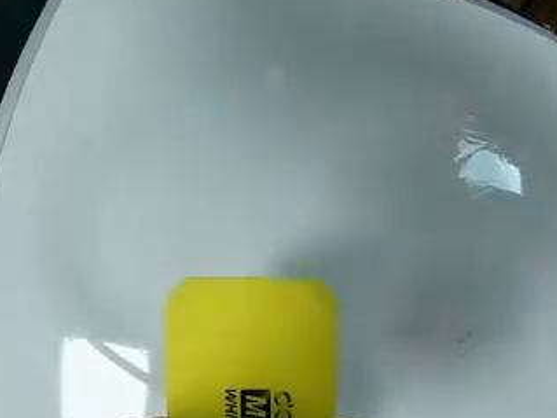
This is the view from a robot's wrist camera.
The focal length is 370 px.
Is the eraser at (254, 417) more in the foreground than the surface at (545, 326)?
yes

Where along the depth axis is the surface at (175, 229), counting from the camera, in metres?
roughly 0.205 metres

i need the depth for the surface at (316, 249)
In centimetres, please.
roughly 20.8 centimetres

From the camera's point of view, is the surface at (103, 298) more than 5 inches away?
yes

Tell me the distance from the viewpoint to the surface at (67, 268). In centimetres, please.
roughly 19.4 centimetres

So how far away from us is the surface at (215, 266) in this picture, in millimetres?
roughly 201 millimetres

